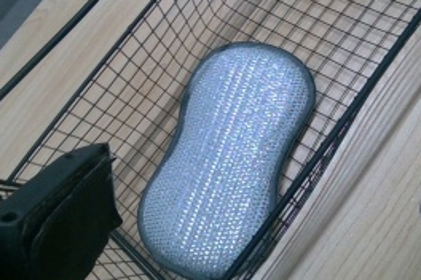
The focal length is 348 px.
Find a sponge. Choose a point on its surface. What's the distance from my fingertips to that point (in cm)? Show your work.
Where the fingertips would meet: at (260, 160), depth ~ 11.4 cm
Sponge: at (231, 156), depth ~ 23.7 cm
Forward = object depth - fingertip depth = 23.7 - 11.4 = 12.3 cm
Right of the fingertips ~ -0.9 cm
Down from the fingertips ~ 0.6 cm
Straight-line distance = sqrt(forward**2 + right**2 + down**2) = sqrt(12.3**2 + (-0.9)**2 + 0.6**2) = 12.3 cm
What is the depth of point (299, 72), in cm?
24.6
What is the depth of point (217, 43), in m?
0.29
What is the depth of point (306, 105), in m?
0.24
